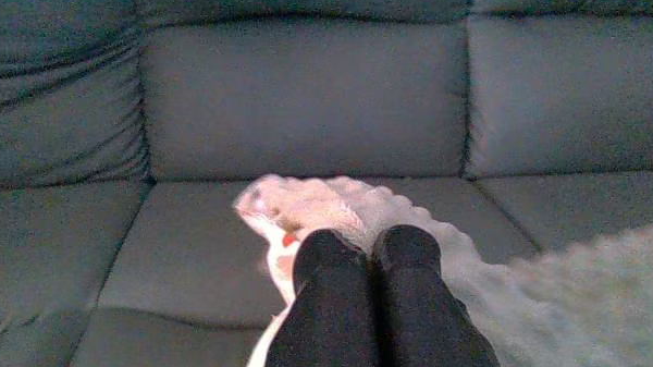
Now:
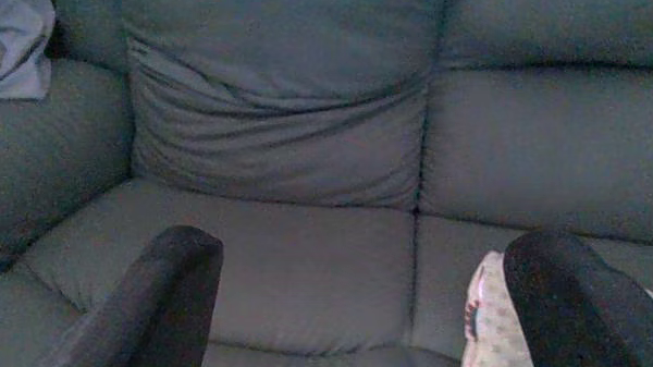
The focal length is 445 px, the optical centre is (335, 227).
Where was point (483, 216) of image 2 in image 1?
[212, 174]
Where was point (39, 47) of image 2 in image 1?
out of view
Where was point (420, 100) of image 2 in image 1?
[129, 61]
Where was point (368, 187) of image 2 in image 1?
[83, 159]
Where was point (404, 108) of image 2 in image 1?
[109, 71]
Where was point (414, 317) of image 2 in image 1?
[109, 278]
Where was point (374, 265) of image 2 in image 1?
[77, 235]
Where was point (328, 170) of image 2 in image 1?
[28, 145]
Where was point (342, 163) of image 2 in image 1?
[44, 136]
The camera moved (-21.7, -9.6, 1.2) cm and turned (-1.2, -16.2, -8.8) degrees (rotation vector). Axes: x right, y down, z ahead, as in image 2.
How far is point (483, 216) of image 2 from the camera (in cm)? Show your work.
Match in image 1: (212, 174)
Lens distortion: small
With the camera's turn undone = (212, 174) rotated by (1.2, 16.2, 8.8) degrees = (350, 158)
Shift in x = 350 - 483 = -133 px
Pixels from centre = 350 - 335 = 15 px
Depth = (focal length * move right - pixels from centre * move ahead) / shift = (445 * (-21.7) - 15 * 1.2) / (-133) = (-9656.5 - 18) / (-133) = -9674.5 / (-133) = 72.7 cm
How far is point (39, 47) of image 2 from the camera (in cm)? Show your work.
Match in image 1: out of view, so can't triangulate
Estimated depth ≈ 72.6 cm
